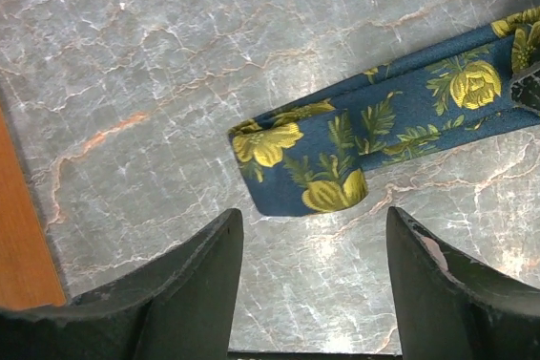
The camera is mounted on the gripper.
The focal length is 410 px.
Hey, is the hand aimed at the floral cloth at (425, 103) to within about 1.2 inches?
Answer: no
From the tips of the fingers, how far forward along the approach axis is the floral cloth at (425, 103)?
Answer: around 74 millimeters
